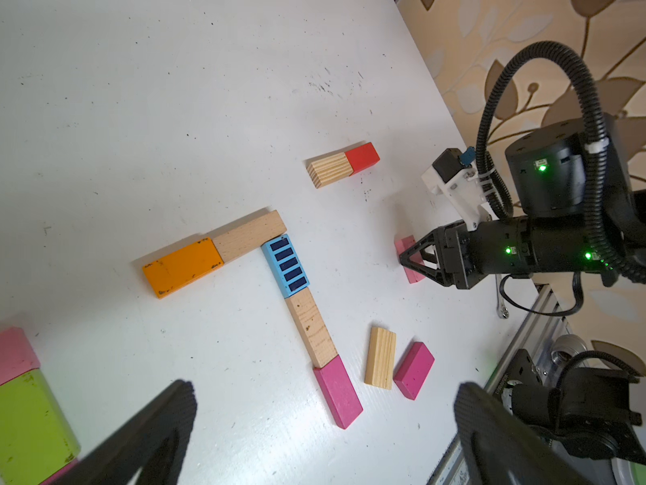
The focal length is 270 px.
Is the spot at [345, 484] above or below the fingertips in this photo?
below
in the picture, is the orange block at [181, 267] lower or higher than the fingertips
higher
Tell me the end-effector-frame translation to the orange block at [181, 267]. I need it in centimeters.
left: 12.5 cm, down: 3.5 cm, forward: 13.5 cm
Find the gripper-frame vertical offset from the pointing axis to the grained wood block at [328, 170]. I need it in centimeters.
up: 0.8 cm
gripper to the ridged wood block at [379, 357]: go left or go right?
right
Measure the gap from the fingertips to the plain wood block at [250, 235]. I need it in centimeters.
20.0 cm
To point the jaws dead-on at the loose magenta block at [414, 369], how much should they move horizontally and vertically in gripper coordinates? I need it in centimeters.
right: 10.6 cm, down: 19.0 cm
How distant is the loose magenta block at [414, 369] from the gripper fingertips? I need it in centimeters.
27.4 cm
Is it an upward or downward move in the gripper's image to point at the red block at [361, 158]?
up
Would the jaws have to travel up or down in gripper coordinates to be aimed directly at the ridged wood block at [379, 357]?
down
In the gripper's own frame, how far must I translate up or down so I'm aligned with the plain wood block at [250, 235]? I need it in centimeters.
down: 2.9 cm
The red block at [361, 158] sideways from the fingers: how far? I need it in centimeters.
right: 4.9 cm
